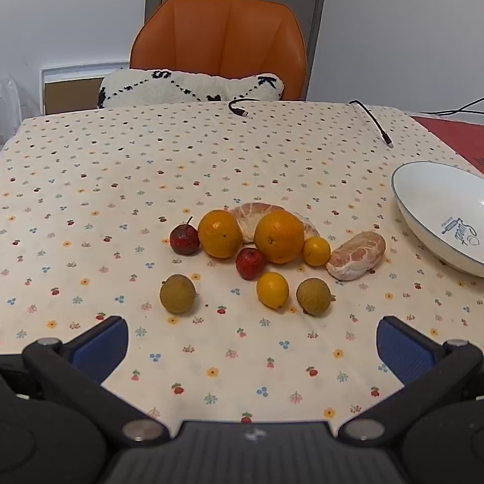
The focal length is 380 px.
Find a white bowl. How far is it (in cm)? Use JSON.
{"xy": [460, 214], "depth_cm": 41.9}
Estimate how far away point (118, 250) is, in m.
0.308
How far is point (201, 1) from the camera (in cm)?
92.9
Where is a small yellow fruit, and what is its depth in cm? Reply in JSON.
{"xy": [271, 288], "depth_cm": 27.4}
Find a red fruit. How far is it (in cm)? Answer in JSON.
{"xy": [251, 262], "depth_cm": 29.5}
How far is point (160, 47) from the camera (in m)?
0.918
